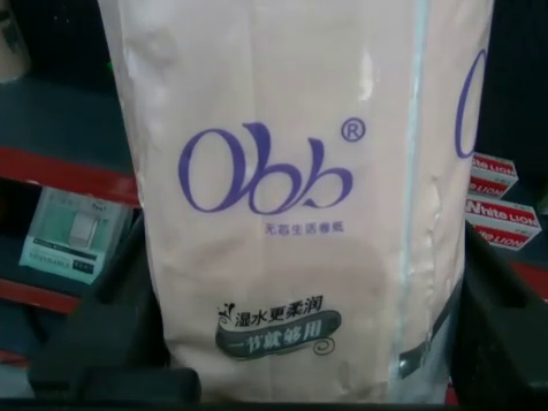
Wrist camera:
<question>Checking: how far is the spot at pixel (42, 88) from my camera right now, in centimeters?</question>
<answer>54.1 centimeters.</answer>
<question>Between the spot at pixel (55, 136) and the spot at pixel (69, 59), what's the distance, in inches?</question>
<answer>6.8 inches.</answer>
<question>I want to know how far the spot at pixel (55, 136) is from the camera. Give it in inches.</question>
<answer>18.9 inches.</answer>
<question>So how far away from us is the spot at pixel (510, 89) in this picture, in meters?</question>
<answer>0.601 meters.</answer>
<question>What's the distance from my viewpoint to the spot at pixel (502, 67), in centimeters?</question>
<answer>58.6 centimeters.</answer>
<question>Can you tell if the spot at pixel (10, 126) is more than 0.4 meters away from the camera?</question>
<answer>Yep.</answer>
